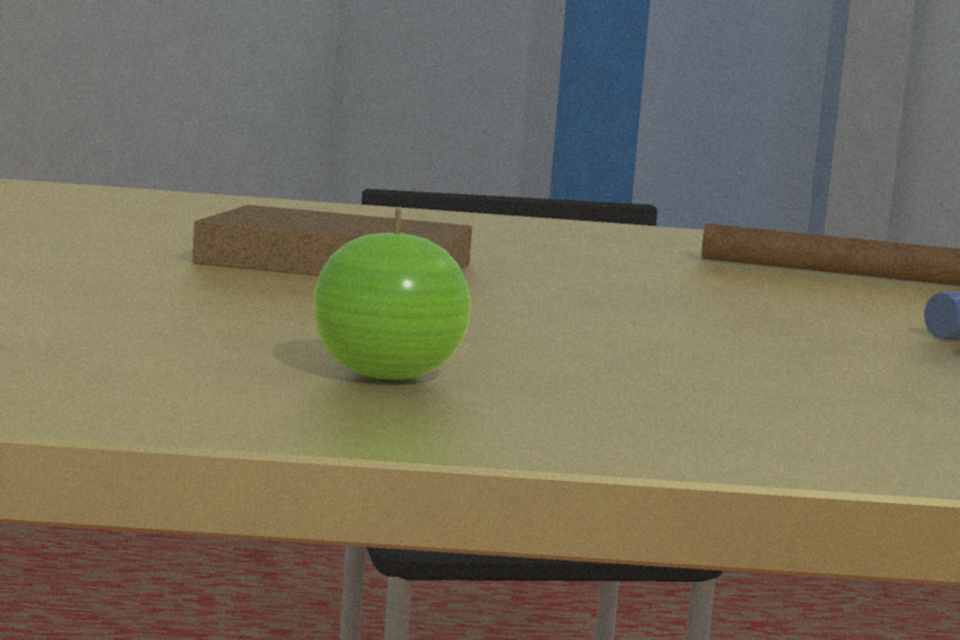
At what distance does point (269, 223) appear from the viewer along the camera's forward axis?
0.950 metres

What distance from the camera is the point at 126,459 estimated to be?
541 mm

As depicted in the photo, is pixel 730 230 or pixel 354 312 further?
pixel 730 230

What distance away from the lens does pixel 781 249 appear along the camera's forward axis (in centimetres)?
110.8

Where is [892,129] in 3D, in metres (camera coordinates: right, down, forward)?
(0.952, -0.440, 3.784)

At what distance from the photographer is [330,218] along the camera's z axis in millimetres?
997

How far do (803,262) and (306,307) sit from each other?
16.41 inches

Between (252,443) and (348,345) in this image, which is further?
(348,345)

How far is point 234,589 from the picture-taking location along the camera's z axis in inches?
122.50

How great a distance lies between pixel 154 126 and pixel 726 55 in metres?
1.452

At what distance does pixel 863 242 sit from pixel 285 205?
0.445 m

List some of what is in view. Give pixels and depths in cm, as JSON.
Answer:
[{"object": "box", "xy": [304, 237], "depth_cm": 92.8}]

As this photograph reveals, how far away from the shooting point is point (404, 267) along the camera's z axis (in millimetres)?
644

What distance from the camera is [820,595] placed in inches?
131.40

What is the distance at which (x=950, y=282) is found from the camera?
1.089 m

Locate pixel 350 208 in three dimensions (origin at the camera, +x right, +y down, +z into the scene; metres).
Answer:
(-0.102, -0.087, 1.286)

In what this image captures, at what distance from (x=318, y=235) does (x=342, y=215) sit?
0.092 m

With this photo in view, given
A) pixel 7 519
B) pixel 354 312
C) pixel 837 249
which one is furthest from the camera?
pixel 837 249
